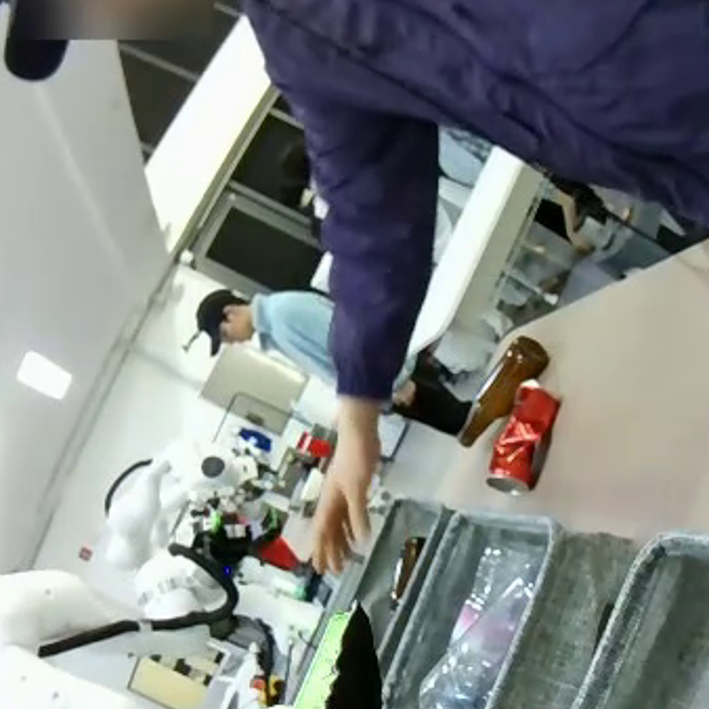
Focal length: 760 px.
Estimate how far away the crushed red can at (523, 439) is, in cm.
85.0
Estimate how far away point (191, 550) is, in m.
1.207
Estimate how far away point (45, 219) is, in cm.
333.9
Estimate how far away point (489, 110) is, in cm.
64.2
